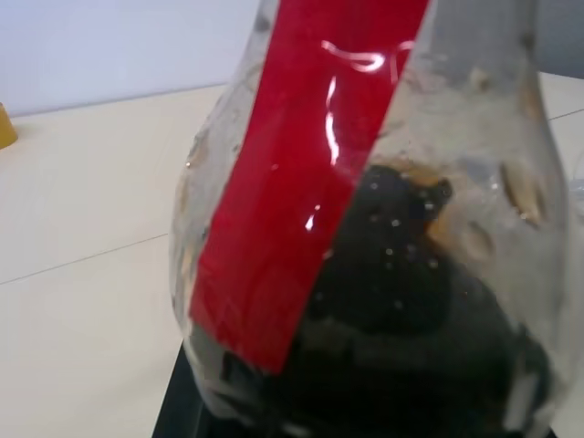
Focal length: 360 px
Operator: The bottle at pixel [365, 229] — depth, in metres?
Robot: Around 0.123 metres.
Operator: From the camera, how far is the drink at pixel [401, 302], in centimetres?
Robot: It's roughly 9.6 centimetres from the lens.
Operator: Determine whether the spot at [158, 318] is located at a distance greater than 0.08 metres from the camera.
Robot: yes
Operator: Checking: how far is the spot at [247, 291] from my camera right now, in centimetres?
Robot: Somewhere near 9.7 centimetres.
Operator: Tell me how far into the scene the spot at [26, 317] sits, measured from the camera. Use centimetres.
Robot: It's 20.1 centimetres away.
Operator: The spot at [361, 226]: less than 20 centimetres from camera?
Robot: yes
